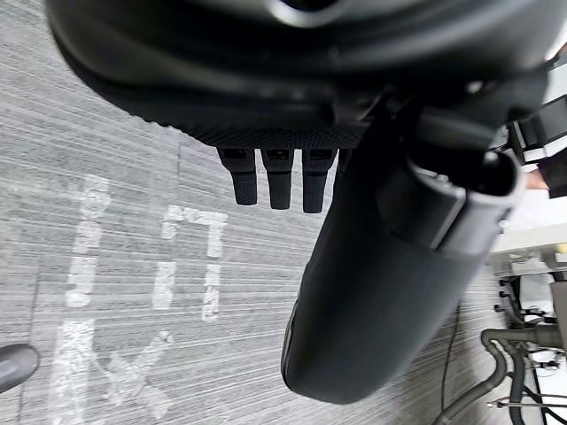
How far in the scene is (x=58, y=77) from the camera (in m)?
0.522

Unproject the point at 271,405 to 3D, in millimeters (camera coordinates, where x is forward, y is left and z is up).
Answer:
(735, 68, -501)

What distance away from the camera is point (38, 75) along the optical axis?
497 mm

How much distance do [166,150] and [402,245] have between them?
71.7 centimetres

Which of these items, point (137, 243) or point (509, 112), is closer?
point (509, 112)

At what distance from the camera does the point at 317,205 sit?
16.4cm

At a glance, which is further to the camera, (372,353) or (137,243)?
(137,243)

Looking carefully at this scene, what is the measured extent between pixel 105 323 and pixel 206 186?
38.5 centimetres

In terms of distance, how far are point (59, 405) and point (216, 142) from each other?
644mm

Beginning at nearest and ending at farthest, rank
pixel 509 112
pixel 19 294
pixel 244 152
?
pixel 509 112
pixel 244 152
pixel 19 294

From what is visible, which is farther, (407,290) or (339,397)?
(339,397)

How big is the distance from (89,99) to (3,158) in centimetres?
19.9

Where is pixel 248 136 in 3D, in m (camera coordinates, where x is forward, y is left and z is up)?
(0.074, 0.013, 0.025)

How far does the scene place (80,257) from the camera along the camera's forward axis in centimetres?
51.2

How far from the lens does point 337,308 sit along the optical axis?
60 millimetres

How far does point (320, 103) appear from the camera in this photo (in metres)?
0.051

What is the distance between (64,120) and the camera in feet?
1.690

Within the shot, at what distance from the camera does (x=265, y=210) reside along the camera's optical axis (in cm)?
85.3

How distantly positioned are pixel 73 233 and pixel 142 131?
10.66 inches

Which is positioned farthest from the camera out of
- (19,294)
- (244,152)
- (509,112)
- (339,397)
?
(19,294)

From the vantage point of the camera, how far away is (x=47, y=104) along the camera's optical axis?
1.640ft

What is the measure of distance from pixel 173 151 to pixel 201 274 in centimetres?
31.9

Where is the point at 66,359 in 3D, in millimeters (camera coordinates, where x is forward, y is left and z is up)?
(474, 418, -245)
